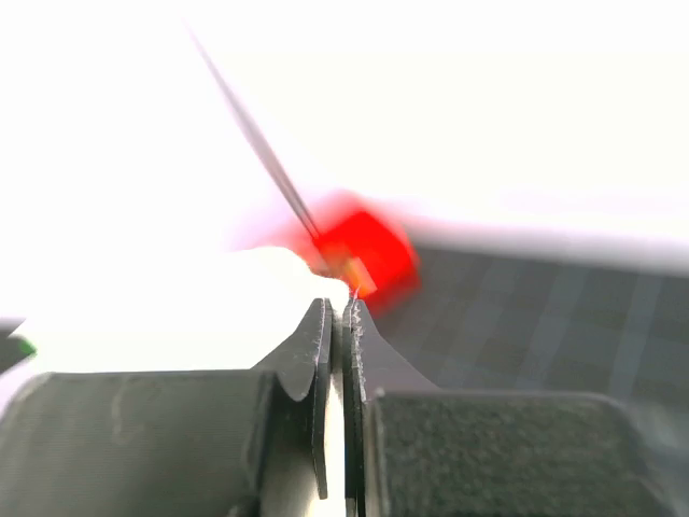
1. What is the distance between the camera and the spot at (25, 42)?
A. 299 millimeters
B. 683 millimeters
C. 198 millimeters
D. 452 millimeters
B
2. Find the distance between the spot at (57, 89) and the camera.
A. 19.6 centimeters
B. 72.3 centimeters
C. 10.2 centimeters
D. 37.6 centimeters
B
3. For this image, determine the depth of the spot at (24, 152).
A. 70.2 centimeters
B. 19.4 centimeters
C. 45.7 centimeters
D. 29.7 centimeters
A
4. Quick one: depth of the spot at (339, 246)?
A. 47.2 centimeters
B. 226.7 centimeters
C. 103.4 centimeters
C
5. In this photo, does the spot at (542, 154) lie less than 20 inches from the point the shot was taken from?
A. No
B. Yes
A
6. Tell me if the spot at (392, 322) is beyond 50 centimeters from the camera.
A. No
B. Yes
B
